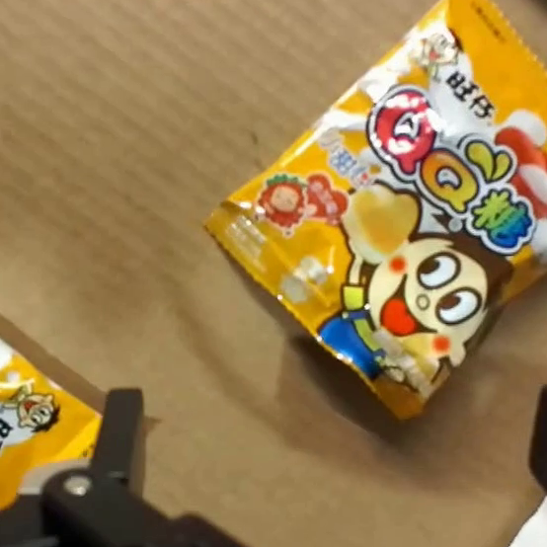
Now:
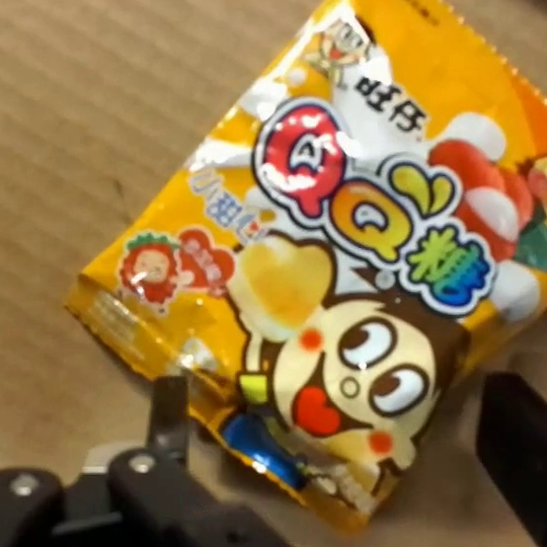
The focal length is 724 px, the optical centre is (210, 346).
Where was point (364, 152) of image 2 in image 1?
[449, 129]
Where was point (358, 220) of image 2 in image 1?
[440, 179]
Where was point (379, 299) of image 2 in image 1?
[449, 239]
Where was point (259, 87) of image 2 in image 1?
[373, 73]
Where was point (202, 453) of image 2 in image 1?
[296, 350]
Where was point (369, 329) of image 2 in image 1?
[440, 260]
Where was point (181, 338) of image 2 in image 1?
[299, 255]
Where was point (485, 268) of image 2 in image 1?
[528, 222]
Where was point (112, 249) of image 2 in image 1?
[252, 183]
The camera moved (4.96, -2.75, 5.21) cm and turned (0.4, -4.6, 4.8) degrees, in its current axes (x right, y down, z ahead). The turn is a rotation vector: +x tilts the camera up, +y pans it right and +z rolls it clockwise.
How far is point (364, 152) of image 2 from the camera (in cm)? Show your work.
Same point in image 1: (449, 129)
Lens distortion: small
Corrected for the turn = (449, 129) rotated by (-0.4, 4.6, -4.8) degrees = (495, 106)
Shift in x = 495 - 364 = 131 px
Pixels from centre = 495 - 210 = 285 px
Depth = (focal length · move right - pixels from centre · move ahead) / shift = (724 · 4.96 - 285 · 5.21) / 131 = (3591.04 - 1484.85) / 131 = 2106.19 / 131 = 16.1 cm
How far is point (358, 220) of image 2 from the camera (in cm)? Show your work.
Same point in image 1: (440, 179)
Lens distortion: small
Corrected for the turn = (440, 179) rotated by (-0.4, 4.6, -4.8) degrees = (490, 158)
Shift in x = 490 - 358 = 132 px
Pixels from centre = 490 - 210 = 280 px
Depth = (focal length · move right - pixels from centre · move ahead) / shift = (724 · 4.96 - 280 · 5.21) / 132 = (3591.04 - 1458.8) / 132 = 2132.24 / 132 = 16.2 cm
